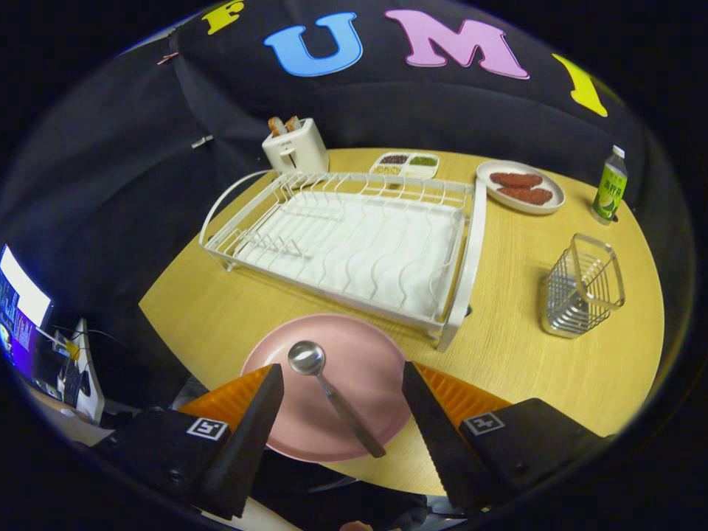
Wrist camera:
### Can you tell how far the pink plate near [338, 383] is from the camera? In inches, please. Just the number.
9.0

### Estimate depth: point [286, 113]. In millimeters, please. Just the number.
684

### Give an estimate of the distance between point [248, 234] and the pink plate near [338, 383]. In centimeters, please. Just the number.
37.7

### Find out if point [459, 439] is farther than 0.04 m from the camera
yes

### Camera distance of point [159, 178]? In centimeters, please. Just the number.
65.2

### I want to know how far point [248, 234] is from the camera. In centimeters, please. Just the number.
46.2

